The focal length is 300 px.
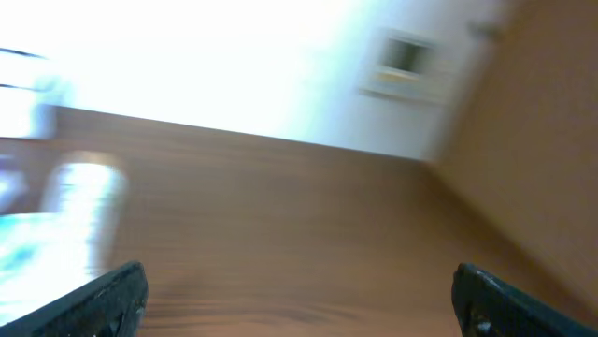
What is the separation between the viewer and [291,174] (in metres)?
0.522

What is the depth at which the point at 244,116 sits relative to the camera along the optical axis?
0.609m

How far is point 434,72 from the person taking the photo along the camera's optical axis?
0.644 metres

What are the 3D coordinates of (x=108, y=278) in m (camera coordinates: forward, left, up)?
(0.079, 0.049, -0.029)

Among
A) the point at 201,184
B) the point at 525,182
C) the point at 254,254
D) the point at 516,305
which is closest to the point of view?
the point at 516,305

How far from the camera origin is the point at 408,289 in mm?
357

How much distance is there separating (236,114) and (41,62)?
1.011ft

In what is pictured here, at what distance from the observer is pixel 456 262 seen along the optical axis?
0.430m

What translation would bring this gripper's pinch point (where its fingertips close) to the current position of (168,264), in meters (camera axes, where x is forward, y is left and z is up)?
(0.204, 0.126, -0.060)

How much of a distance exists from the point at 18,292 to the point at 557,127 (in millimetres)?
712

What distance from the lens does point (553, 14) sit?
0.512m

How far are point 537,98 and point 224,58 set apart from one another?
0.555 m

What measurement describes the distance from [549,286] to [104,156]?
66.8 centimetres

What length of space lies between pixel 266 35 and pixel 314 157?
0.244 m

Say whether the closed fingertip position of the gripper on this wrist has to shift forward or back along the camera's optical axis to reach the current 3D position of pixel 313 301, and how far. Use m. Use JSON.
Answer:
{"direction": "forward", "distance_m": 0.211}

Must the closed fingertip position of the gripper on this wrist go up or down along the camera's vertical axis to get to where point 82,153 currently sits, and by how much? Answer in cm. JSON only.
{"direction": "up", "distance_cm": 5.5}

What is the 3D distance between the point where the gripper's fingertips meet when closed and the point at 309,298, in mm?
236

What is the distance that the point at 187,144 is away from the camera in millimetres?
517

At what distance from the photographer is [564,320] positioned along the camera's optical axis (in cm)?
6.1

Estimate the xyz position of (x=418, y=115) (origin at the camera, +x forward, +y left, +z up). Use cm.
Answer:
(69.3, -27.9, 12.0)

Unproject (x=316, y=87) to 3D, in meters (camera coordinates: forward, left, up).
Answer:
(0.610, -0.040, 0.161)

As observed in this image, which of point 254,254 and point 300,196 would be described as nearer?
point 254,254

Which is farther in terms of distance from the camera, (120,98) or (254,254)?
(120,98)

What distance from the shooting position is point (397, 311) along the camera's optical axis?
1.064ft

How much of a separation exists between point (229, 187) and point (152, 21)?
1.010 feet

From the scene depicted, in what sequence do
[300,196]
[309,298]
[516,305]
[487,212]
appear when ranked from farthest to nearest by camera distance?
[487,212], [300,196], [309,298], [516,305]

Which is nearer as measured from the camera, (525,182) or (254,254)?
(254,254)
